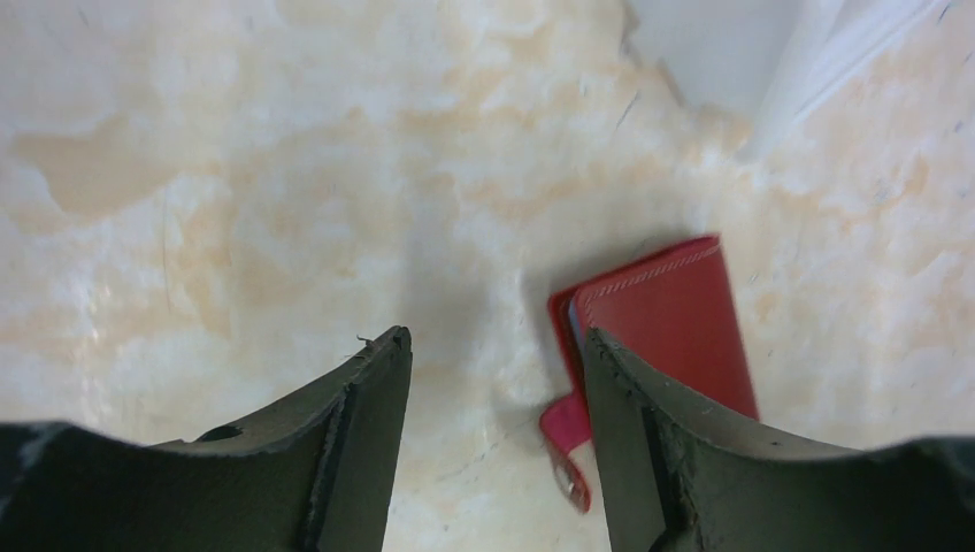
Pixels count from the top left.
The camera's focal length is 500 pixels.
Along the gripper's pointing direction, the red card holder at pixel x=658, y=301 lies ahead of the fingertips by 0.030 m.
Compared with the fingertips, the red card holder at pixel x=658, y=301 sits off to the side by 0.060 m to the right.
